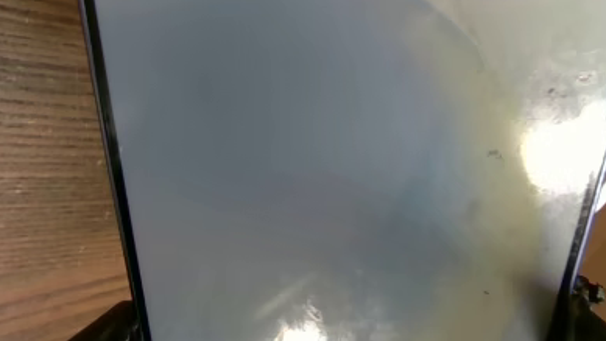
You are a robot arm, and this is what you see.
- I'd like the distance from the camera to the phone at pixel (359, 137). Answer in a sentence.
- Looking through the camera, the phone at pixel (359, 137) is about 7.5 cm away.
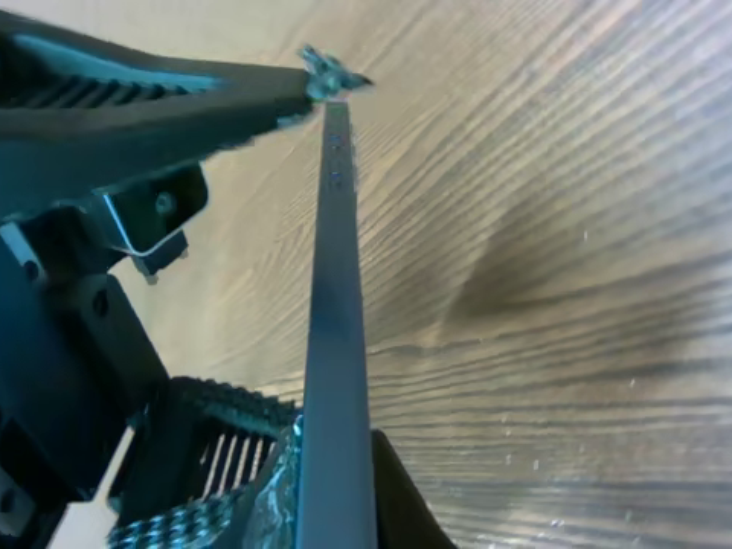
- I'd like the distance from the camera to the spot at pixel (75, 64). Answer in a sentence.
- Looking through the camera, the spot at pixel (75, 64) is about 8.8 cm away.
